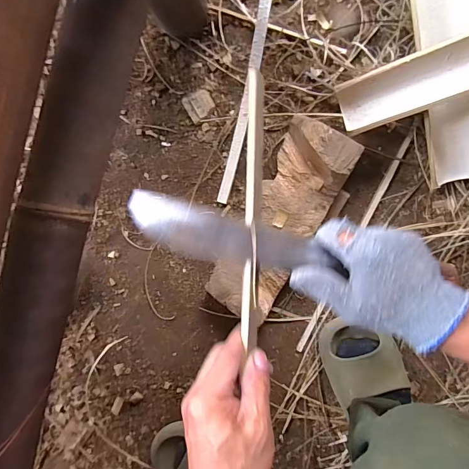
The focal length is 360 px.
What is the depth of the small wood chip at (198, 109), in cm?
54.4
